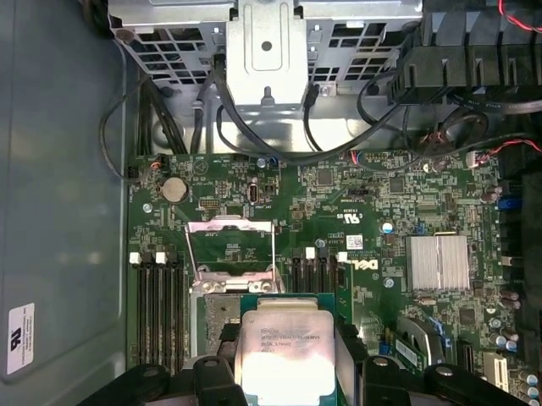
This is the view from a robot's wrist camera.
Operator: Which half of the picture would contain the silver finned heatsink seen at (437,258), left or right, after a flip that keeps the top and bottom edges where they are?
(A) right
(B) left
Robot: (B) left
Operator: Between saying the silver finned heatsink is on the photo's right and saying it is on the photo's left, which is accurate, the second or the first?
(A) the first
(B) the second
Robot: (A) the first
